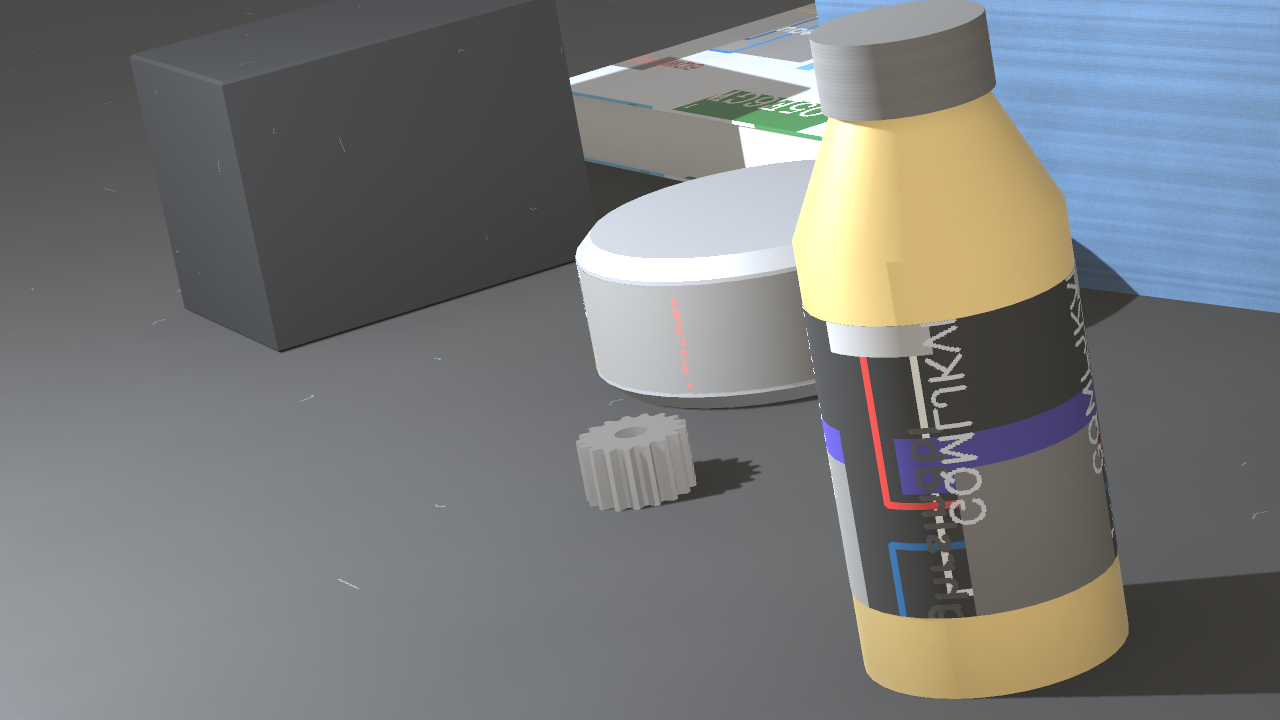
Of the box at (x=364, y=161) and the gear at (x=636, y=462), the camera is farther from the box.
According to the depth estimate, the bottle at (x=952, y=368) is 61.1 cm from the camera.
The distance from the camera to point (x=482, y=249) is 94.1 cm.
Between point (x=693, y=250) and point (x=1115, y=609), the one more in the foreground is point (x=1115, y=609).
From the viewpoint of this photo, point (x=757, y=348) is 80.1 cm away.
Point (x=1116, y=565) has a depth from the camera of 64.0 cm.
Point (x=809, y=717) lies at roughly 63.4 cm from the camera.
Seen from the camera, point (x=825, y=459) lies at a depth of 76.6 cm.
